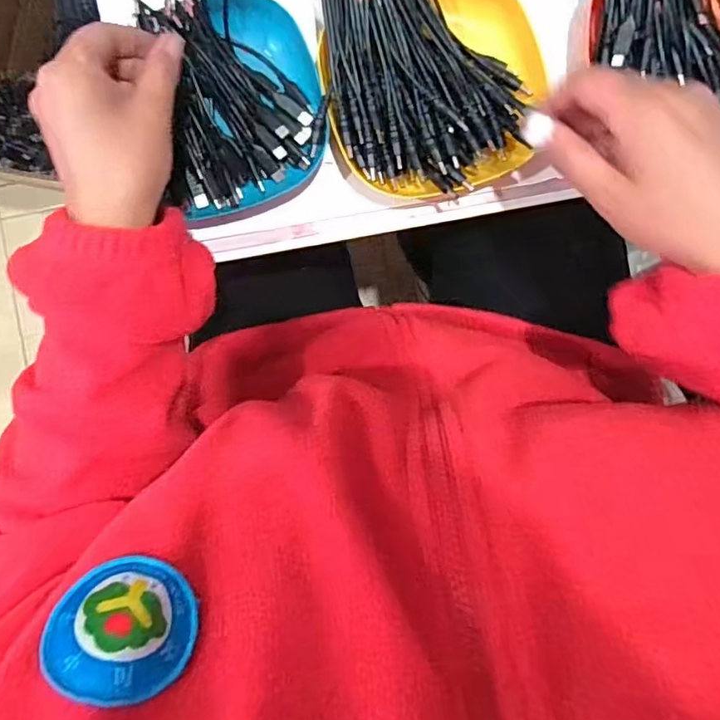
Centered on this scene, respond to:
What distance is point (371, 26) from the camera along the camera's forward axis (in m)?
0.332

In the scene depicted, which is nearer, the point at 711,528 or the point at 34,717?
the point at 34,717

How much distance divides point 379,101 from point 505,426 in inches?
8.13

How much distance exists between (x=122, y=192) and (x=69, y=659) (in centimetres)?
19.4

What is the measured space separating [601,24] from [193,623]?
39.1cm

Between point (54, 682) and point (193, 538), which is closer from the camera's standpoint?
point (54, 682)

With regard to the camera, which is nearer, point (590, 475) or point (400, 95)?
point (590, 475)

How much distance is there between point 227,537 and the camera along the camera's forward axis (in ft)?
0.824

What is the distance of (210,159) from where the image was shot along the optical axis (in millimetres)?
360

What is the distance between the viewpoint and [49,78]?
0.842ft

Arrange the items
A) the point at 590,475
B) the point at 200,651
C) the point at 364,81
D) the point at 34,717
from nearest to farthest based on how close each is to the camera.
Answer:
the point at 34,717, the point at 200,651, the point at 590,475, the point at 364,81

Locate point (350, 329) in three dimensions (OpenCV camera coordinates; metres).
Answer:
(-0.008, -0.027, 0.442)

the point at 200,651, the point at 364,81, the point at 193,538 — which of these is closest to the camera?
the point at 200,651

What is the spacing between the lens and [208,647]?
22.0cm

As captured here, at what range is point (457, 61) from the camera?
13.74 inches

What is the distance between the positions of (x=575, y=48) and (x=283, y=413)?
310 mm

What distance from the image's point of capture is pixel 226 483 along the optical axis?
27.0cm

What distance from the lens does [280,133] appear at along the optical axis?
356 millimetres

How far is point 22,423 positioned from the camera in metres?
0.329

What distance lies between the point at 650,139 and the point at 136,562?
0.285 m

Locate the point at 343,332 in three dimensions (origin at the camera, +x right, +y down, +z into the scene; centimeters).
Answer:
(-1.4, -2.5, 44.3)

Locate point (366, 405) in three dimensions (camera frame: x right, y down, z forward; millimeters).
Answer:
(2, 19, 308)

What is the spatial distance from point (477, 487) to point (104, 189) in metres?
0.222
